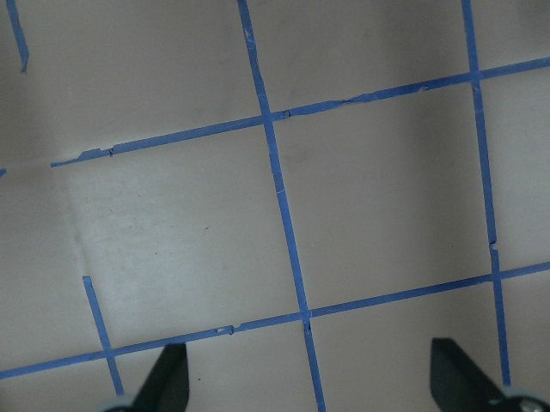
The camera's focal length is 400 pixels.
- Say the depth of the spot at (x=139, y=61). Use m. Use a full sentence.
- Relative to the camera, the spot at (x=139, y=61) sits at a depth of 0.432m.
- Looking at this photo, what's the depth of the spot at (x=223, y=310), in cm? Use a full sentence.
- The camera is separated from the spot at (x=223, y=310) by 48.4cm.
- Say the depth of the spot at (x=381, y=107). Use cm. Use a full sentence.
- From the viewpoint of this photo, the spot at (x=381, y=107) is 44.7cm away.
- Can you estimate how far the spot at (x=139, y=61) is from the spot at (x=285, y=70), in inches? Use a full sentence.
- The estimated distance from the spot at (x=139, y=61) to the spot at (x=285, y=70) is 6.3in.
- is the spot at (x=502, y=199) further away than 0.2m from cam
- yes
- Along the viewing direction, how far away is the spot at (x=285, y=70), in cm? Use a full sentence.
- The distance from the camera to the spot at (x=285, y=70) is 43.8cm.
